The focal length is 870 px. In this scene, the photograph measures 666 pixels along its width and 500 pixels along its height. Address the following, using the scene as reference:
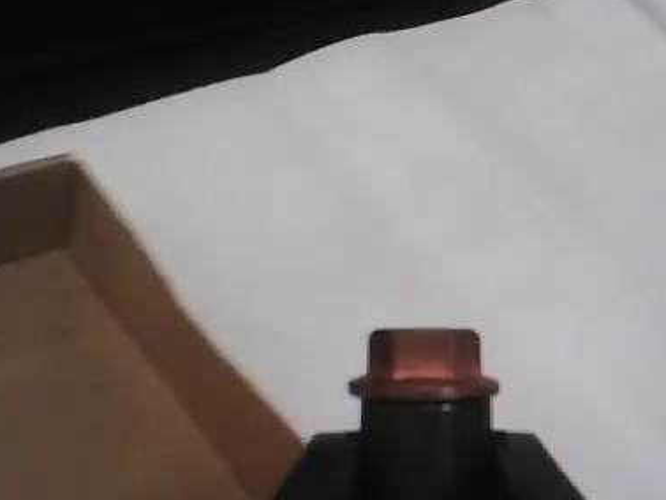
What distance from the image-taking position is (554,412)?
1.221 feet

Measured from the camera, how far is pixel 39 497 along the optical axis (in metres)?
0.275

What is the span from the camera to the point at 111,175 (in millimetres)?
366

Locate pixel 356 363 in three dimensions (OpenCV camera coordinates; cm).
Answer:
(1.0, 4.6, 35.1)

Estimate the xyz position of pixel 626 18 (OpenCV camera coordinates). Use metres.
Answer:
(0.215, -0.170, 0.628)

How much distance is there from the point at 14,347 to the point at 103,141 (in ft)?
0.352

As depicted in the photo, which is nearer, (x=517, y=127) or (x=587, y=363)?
(x=587, y=363)

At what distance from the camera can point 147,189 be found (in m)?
0.369

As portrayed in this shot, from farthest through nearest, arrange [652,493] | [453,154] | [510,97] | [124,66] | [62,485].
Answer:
1. [510,97]
2. [453,154]
3. [124,66]
4. [652,493]
5. [62,485]

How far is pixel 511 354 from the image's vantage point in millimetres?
385

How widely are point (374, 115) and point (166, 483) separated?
0.770 feet

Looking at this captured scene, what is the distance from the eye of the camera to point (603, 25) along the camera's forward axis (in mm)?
611

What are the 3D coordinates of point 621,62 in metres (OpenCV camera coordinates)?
(0.199, -0.130, 0.591)

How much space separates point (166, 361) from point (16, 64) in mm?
157

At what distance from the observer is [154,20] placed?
43.1 centimetres

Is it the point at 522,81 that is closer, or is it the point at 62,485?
the point at 62,485

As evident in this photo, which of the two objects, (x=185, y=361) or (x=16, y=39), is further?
(x=16, y=39)

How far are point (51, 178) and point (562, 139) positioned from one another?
314mm

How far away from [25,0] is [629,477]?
12.83 inches

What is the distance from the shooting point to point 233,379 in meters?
0.283

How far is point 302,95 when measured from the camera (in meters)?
0.443

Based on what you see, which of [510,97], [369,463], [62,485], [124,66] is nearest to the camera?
[369,463]

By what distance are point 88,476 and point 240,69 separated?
8.94 inches
